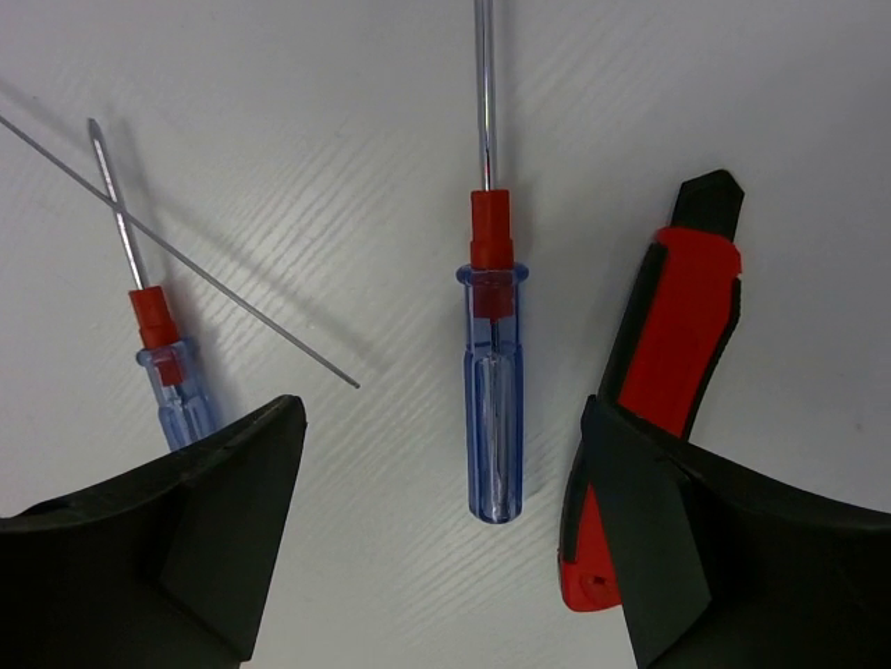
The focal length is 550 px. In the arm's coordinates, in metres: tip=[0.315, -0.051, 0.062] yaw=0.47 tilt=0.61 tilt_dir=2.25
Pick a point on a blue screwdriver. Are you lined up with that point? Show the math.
Blue screwdriver: pixel (490, 404)
Spot straight below the gripper: (460, 362)
Offset right in the image ≈ 0.011 m
Offset up in the image ≈ -0.013 m
Image right, in the arm's axes = (cos(yaw), sin(yaw)) = (cos(0.47), sin(0.47)) = (0.892, 0.453)
Image up, in the arm's axes = (-sin(yaw), cos(yaw)) = (-0.453, 0.892)
Move = offset right × image right + offset up × image up = 0.011 × (0.892, 0.453) + (-0.013) × (-0.453, 0.892) = (0.016, -0.007) m
Goal = tip + move = (0.315, -0.051) + (0.016, -0.007) = (0.331, -0.058) m
Length of the move = √(0.016² + (-0.007)²) = 0.017 m
Lined up (within 0.02 m)? 0.017 < 0.02, so yes
